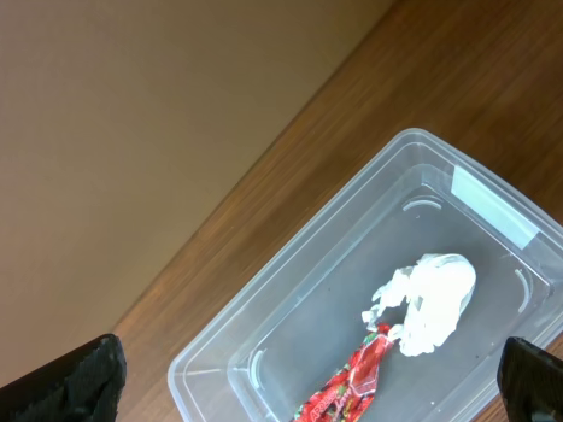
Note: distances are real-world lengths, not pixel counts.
[request] What's the spatial distance between pixel x=250, y=250 and pixel x=374, y=262? Reply in plain English.
[reply] Close to 154 millimetres.
[request] Give me the range from the camera to pixel x=168, y=107. Reply in plain English.
[reply] It's 378 millimetres away.
[request] Let me know the depth of pixel x=374, y=262. Reply in plain English.
[reply] The camera is 405 millimetres from pixel x=374, y=262.
[request] Depth to pixel x=250, y=250, please. Reply in plain English.
[reply] Depth: 479 millimetres.
[request] What's the distance from my viewpoint to pixel x=451, y=281? Reply in plain English.
[reply] Looks like 348 millimetres.
[request] Tell me how far into the scene pixel x=349, y=99 sits, measured from the camera. Reply in plain English.
[reply] Approximately 483 millimetres.
[request] What is the range offset of pixel x=253, y=116 behind pixel x=148, y=145? Reply in plain English.
[reply] Pixel x=253, y=116 sits 68 millimetres further back.
